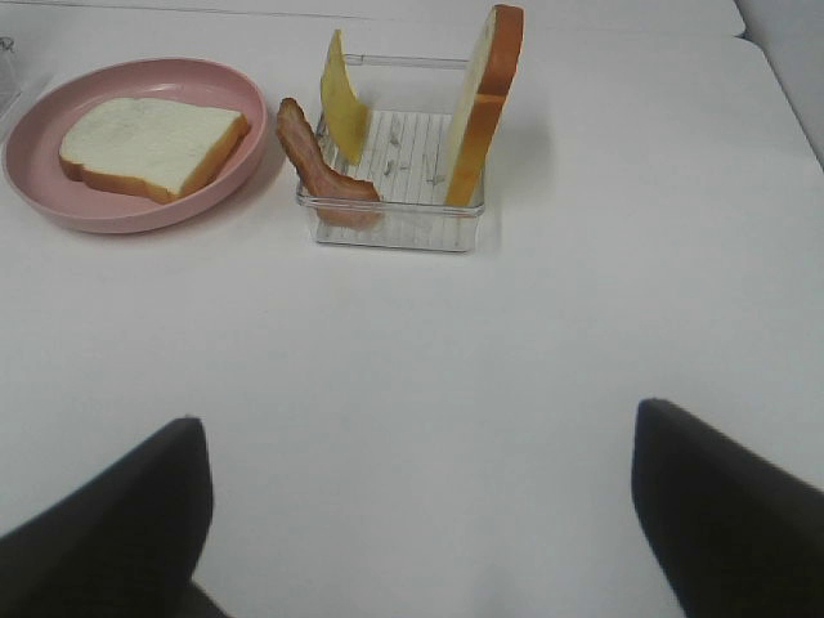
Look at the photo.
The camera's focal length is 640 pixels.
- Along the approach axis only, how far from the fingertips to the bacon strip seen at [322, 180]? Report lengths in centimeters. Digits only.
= 35.5
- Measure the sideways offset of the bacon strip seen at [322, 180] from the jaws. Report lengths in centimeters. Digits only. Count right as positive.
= -5.6
